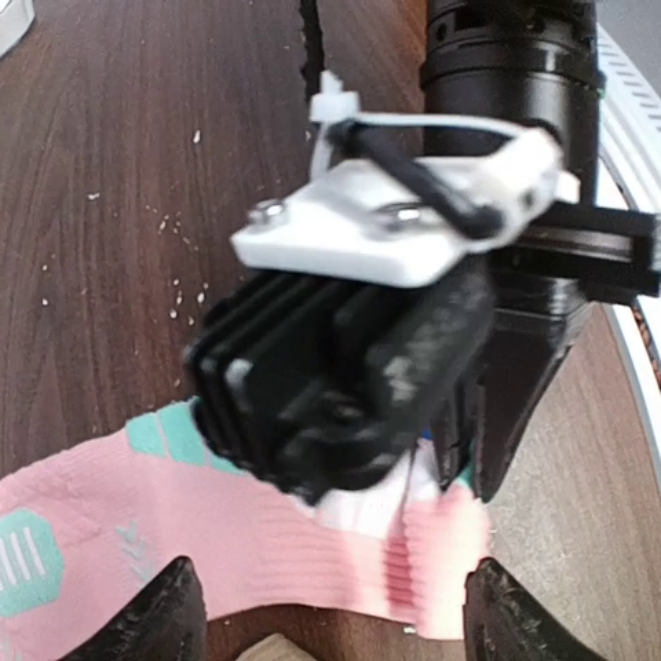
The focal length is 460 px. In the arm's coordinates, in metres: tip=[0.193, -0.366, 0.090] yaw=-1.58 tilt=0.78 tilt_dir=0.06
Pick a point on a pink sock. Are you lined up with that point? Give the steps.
Pink sock: at (66, 536)
Going straight down, the gripper lands at: (348, 552)
Offset right in the image ≈ -0.124 m
Offset up in the image ≈ -0.003 m
Image right, in the arm's axes = (cos(yaw), sin(yaw)) = (cos(-1.58), sin(-1.58)) = (-0.009, -1.000)
Image up, in the arm's axes = (-sin(yaw), cos(yaw)) = (1.000, -0.009)
Move = offset right * image right + offset up * image up = -0.124 * (-0.009, -1.000) + (-0.003) * (1.000, -0.009) = (-0.002, 0.124) m
Goal = tip + move = (0.193, -0.366) + (-0.002, 0.124) = (0.191, -0.242) m
Length of the move = sqrt((-0.002)^2 + 0.124^2) = 0.124 m
Lined up (within 0.02 m)? 0.124 >= 0.02, so no
